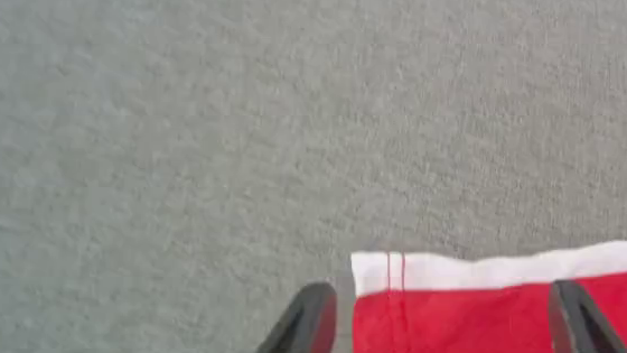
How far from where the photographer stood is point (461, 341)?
0.591 ft

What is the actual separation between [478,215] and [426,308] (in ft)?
0.14

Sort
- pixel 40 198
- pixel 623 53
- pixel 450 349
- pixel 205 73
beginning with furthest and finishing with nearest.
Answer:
pixel 623 53
pixel 205 73
pixel 40 198
pixel 450 349

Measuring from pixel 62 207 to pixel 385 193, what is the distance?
10.3 cm

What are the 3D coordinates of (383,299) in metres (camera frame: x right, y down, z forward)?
(0.023, 0.042, 0.186)

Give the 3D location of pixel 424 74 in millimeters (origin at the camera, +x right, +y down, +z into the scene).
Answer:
(46, -43, 234)

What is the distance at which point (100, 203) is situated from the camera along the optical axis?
20.1cm

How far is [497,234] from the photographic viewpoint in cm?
20.0

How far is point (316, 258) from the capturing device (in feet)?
0.64

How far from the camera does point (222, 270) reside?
192mm

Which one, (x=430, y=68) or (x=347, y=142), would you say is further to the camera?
(x=430, y=68)

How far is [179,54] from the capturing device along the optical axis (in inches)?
9.01

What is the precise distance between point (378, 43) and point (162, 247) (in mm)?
118

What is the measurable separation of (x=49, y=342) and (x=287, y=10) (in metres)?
0.15

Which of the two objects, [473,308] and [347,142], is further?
[347,142]

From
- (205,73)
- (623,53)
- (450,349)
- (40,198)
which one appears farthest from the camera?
(623,53)

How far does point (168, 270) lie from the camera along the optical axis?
0.629 feet

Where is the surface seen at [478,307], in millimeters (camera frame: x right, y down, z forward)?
(56, 46, 185)

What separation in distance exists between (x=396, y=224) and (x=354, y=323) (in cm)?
3.9

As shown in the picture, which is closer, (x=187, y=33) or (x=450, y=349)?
(x=450, y=349)

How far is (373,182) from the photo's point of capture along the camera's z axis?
0.681 feet

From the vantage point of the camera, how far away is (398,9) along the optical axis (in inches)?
9.94
